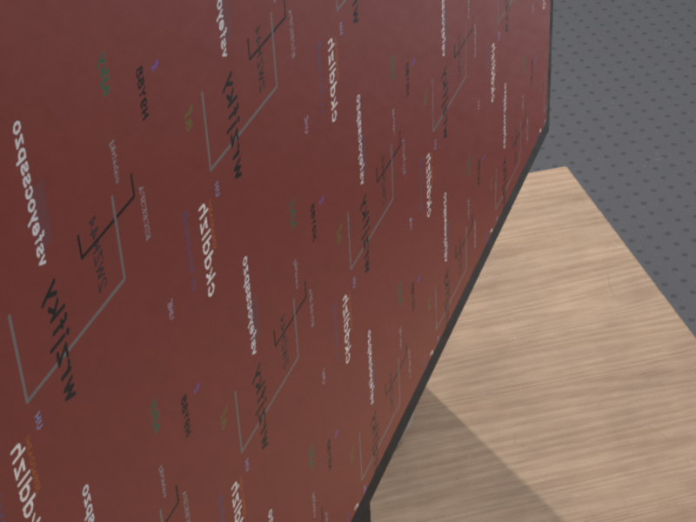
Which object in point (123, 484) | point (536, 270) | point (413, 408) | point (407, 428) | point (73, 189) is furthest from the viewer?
point (536, 270)

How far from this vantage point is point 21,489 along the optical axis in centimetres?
33.6

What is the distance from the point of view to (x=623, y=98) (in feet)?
9.86

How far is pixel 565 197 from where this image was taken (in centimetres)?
106.1

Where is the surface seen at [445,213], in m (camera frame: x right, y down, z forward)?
(0.040, -0.020, 0.650)

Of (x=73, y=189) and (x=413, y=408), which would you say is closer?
(x=73, y=189)

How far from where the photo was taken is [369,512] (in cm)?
64.9

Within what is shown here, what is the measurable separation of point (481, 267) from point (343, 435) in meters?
0.20

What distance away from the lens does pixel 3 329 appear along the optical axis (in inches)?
12.50

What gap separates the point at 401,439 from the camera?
0.86 m

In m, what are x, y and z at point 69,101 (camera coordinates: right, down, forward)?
(-0.059, -0.034, 0.329)

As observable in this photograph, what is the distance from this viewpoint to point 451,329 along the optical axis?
69.7 cm

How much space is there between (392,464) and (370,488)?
0.24 metres

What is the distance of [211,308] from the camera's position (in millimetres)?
422

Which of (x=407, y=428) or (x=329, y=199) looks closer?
(x=329, y=199)

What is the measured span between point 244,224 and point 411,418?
0.45m

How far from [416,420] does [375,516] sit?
0.259 ft

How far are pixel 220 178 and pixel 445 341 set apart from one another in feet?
0.96

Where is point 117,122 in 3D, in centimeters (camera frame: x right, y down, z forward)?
(-5.2, -3.1, 35.2)

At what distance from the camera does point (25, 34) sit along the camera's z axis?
308 mm

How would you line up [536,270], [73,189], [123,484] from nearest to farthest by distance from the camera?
[73,189]
[123,484]
[536,270]

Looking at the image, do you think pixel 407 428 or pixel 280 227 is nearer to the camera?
pixel 280 227

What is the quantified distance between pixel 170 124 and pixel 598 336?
0.59 metres
